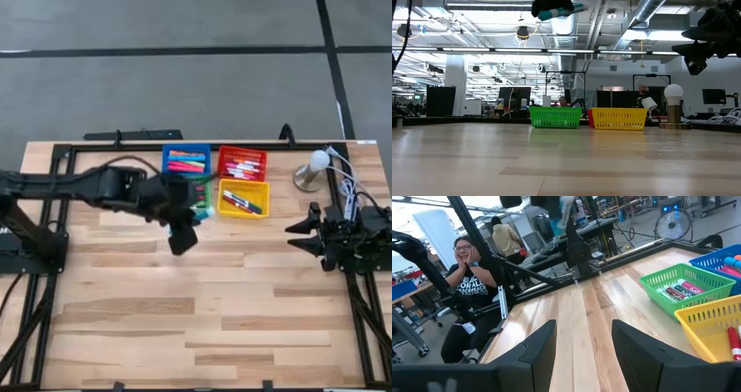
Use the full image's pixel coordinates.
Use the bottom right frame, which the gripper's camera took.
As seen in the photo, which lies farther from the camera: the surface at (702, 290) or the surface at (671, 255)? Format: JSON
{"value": "surface at (671, 255)"}
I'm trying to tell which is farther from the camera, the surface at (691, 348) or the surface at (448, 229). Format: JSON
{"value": "surface at (448, 229)"}
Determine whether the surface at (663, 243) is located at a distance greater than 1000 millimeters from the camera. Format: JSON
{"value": false}
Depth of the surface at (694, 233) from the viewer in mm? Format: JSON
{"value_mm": 3110}
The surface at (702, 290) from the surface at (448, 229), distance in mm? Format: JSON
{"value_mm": 4319}
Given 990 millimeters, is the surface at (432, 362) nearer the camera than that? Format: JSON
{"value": false}
